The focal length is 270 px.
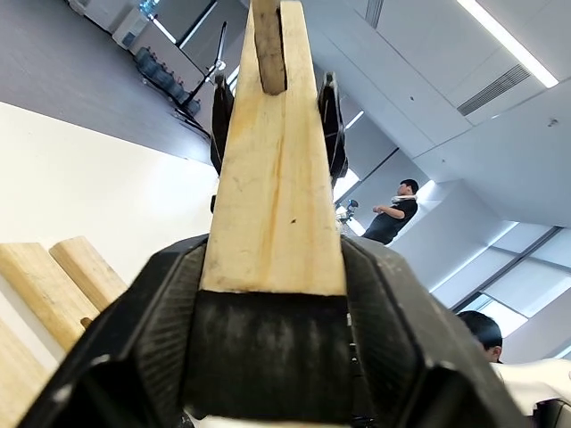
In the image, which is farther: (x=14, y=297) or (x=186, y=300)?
(x=14, y=297)

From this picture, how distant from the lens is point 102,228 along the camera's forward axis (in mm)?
382

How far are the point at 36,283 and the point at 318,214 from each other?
0.280m

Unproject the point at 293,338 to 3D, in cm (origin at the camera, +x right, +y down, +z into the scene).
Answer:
(0.2, 2.9, 7.1)

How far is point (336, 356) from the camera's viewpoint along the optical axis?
0.069 meters

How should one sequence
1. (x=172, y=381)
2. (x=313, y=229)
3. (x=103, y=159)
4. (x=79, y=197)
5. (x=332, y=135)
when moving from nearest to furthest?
(x=172, y=381) < (x=313, y=229) < (x=332, y=135) < (x=79, y=197) < (x=103, y=159)

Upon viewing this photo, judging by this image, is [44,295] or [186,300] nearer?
[186,300]

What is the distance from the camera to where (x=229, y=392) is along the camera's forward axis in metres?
0.068

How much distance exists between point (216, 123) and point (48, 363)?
24.5 cm

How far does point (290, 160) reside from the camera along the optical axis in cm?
9.9

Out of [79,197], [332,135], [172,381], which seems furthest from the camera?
[79,197]

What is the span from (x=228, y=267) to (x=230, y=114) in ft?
0.249

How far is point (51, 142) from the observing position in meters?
0.430

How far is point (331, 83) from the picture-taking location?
11.1 cm

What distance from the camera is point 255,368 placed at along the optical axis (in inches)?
2.71

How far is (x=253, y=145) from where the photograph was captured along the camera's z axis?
0.103m

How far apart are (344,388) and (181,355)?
41 millimetres

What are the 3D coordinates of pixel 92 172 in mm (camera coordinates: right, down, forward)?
(-326, -94, 458)

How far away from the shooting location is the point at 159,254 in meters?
0.076

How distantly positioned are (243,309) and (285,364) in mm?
18

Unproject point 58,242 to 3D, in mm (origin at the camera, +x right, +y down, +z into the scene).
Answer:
(-240, 16, 286)

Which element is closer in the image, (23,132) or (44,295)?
(44,295)

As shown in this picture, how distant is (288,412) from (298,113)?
0.333 feet
